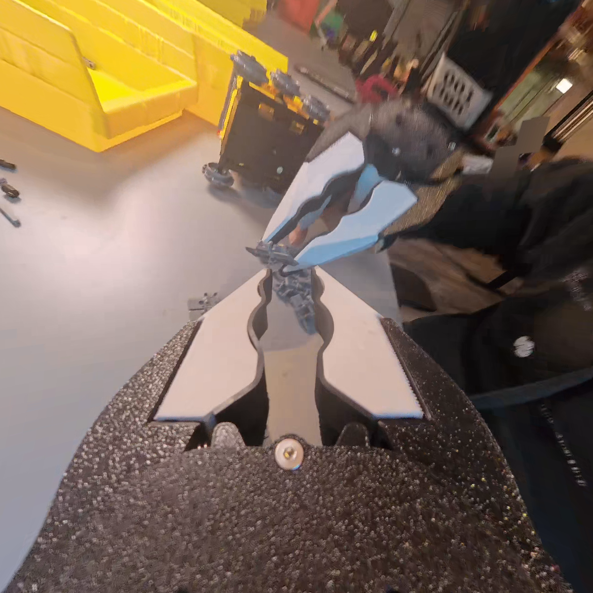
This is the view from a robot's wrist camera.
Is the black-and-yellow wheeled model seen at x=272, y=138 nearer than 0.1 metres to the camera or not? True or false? False
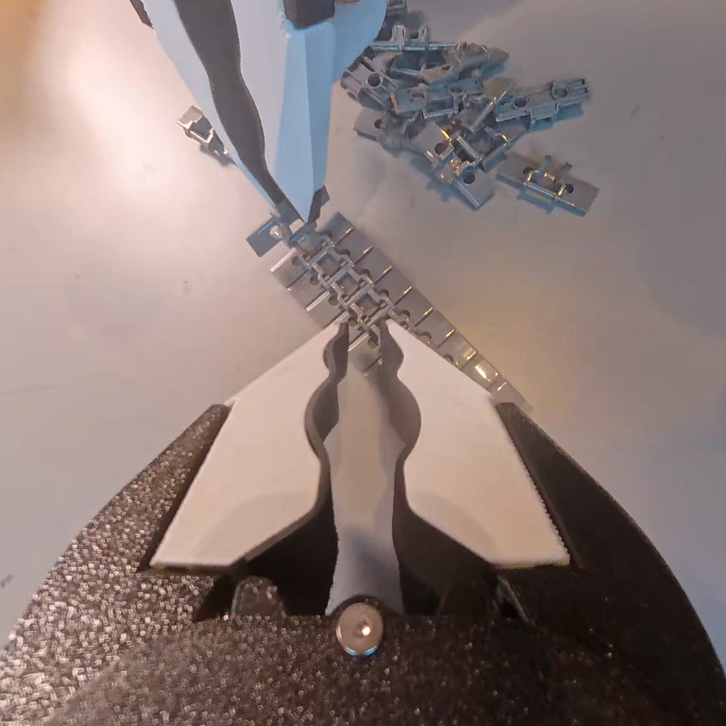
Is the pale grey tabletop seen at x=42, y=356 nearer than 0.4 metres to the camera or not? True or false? True
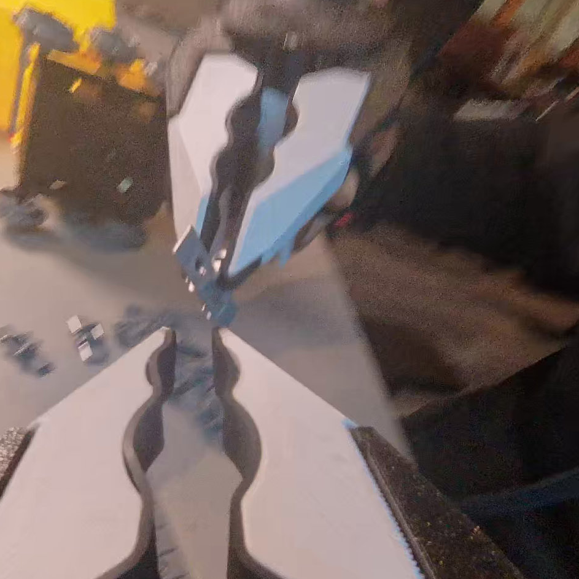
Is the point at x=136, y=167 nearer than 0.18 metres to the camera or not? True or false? False
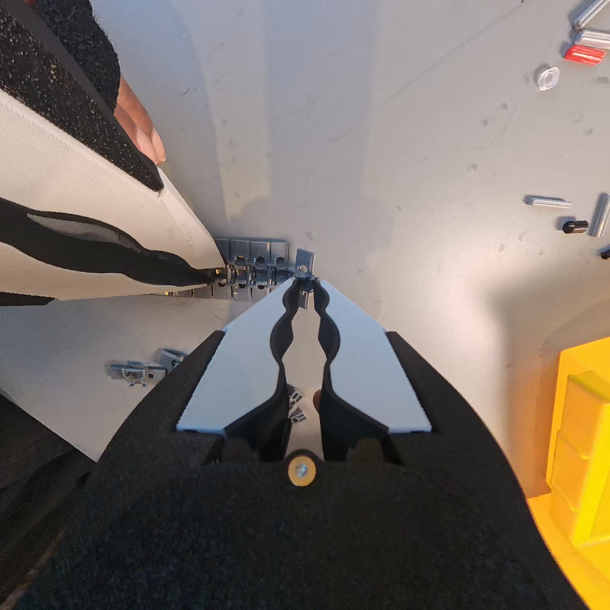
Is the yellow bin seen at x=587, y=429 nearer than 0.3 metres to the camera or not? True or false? True
